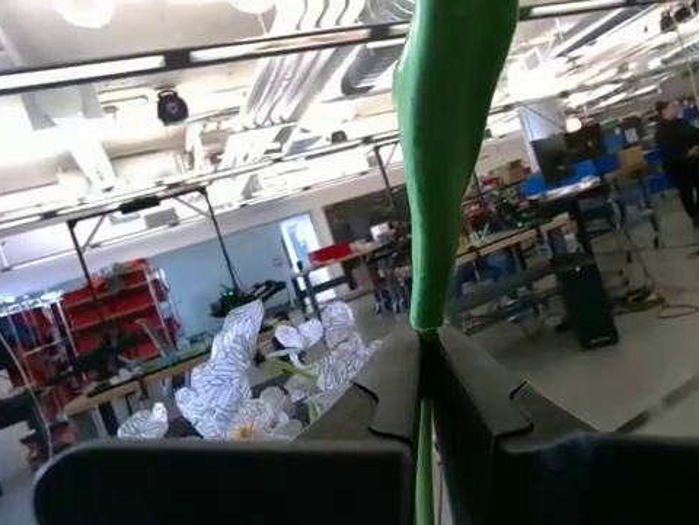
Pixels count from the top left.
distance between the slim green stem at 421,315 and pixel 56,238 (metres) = 4.97
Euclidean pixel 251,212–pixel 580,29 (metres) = 3.70
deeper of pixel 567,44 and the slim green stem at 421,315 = pixel 567,44
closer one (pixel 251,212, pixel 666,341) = pixel 666,341
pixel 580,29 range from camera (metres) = 4.48
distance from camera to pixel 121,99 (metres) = 3.98
